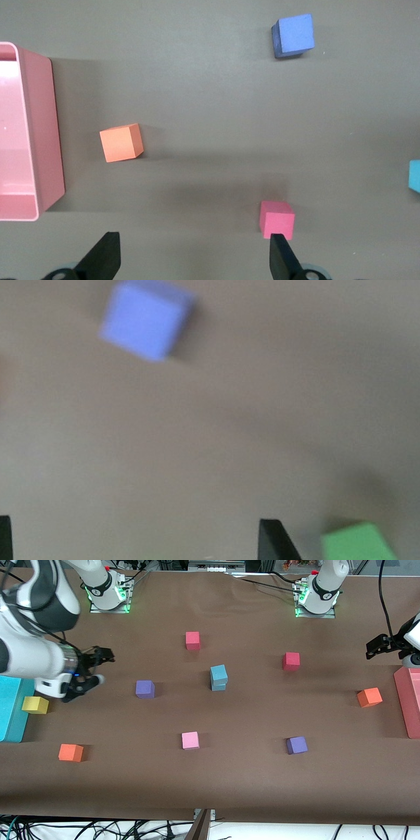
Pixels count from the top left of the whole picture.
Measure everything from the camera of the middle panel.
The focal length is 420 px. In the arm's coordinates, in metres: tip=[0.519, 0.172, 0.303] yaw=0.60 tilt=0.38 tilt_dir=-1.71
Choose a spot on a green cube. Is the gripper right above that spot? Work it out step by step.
Green cube: at (361, 558)
Going straight down, the gripper lands at: (228, 322)
Gap right in the image ≈ 0.161 m
Gap up in the image ≈ -0.235 m
Image right, in the arm's axes = (cos(yaw), sin(yaw)) = (cos(0.60), sin(0.60)) = (0.825, 0.565)
Image up, in the arm's axes = (-sin(yaw), cos(yaw)) = (-0.565, 0.825)
Move = gap right · image right + gap up · image up = 0.161 · (0.825, 0.565) + (-0.235) · (-0.565, 0.825) = (0.266, -0.103) m
Goal = tip + move = (0.519, 0.172) + (0.266, -0.103) = (0.785, 0.069) m
Distance to move = √(0.266² + (-0.103)²) = 0.285 m
Lined up (within 0.02 m)? 0.285 ≥ 0.02, so no
